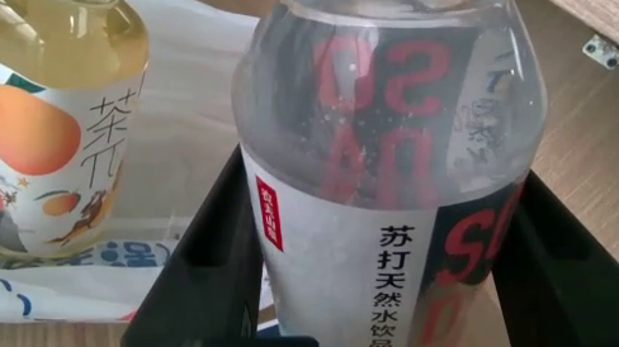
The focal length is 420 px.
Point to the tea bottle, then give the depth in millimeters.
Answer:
(47,98), 181 millimeters

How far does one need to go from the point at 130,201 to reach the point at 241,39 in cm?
13.8

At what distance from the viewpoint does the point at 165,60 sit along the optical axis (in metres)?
0.28

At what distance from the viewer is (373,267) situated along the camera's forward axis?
78 mm

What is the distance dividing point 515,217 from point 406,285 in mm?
30

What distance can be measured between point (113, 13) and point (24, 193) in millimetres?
103

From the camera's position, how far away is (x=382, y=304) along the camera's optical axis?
0.279ft

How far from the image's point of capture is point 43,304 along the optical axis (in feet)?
0.61

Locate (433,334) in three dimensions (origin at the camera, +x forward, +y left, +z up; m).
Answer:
(0.095, -0.028, -0.037)

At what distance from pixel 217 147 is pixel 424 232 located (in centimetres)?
28.7

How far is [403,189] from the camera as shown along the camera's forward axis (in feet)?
0.22

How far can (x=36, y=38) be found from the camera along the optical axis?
0.17 m

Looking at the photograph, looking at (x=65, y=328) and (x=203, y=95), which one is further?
(x=203, y=95)

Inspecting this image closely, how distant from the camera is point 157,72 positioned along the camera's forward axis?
0.961 feet

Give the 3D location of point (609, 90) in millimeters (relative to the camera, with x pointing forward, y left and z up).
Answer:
(315, -238, 66)

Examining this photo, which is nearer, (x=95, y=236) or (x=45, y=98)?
(x=45, y=98)

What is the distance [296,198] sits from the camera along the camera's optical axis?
73 mm

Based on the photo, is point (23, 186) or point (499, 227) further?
point (23, 186)

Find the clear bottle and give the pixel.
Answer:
(390, 161)
